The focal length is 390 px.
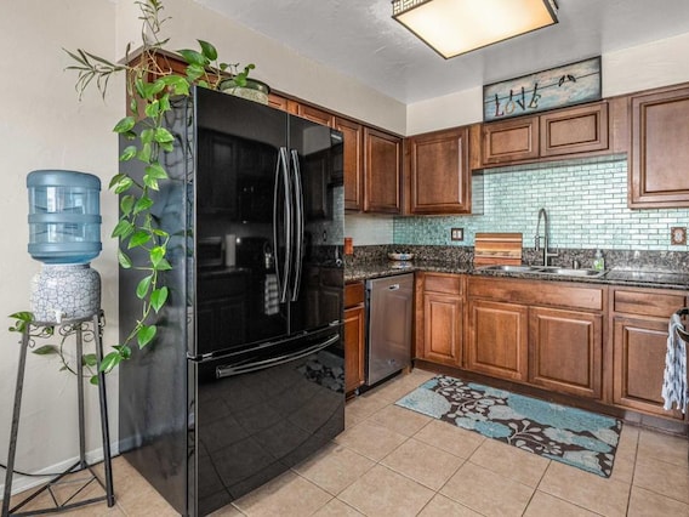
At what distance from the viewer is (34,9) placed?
1801mm

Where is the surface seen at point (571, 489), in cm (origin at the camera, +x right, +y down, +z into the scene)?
(106, 108, 186)

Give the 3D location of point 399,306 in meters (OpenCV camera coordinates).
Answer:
(0.44, 0.39, 3.18)

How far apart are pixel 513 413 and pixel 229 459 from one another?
74.2 inches

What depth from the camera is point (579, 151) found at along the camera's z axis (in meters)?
2.86

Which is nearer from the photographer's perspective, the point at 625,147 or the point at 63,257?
the point at 63,257

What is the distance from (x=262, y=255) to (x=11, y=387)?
132 cm

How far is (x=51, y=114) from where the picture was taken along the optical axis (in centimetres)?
187

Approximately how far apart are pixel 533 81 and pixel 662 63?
0.78 m

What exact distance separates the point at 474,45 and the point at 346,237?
179 cm

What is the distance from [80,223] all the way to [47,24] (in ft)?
3.25

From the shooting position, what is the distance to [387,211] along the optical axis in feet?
11.8

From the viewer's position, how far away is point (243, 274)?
5.50 ft

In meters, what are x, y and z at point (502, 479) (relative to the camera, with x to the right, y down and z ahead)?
(0.77, 1.08, 1.94)

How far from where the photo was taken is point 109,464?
171 centimetres

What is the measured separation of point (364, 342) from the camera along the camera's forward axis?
2.85 m

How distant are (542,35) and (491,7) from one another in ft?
2.78

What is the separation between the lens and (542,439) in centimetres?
230

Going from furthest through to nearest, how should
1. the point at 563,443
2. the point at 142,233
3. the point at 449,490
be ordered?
the point at 563,443, the point at 449,490, the point at 142,233

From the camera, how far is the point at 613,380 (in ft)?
8.29

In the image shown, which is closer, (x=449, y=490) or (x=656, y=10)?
(x=449, y=490)

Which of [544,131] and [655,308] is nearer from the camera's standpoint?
[655,308]

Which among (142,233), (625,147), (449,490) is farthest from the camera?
(625,147)
